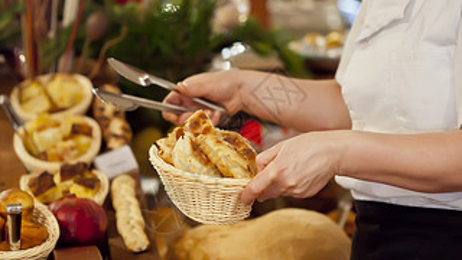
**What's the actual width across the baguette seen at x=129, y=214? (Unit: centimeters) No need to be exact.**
5 cm

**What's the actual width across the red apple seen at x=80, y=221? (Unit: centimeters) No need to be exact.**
9 cm

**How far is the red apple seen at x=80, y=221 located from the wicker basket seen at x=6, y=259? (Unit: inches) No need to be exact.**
6 in

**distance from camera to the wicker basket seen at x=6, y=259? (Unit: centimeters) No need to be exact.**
207 cm

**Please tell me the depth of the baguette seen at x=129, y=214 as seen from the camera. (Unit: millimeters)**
2364 mm

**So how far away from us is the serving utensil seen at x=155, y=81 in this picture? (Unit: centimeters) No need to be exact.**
225 cm

